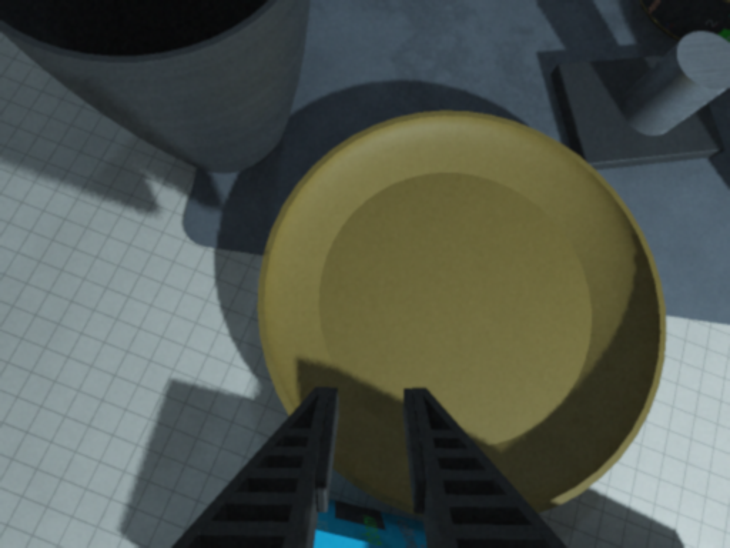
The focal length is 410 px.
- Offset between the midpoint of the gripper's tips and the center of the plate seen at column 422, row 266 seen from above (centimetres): 6.1
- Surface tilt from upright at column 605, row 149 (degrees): 90
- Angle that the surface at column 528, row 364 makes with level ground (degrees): 0
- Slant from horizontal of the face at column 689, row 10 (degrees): 90
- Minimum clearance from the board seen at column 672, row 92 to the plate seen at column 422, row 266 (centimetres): 1.1
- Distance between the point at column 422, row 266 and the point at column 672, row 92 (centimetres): 13.6
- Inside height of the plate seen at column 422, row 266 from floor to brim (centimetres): 1.5
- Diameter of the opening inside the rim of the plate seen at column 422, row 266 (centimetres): 17.2
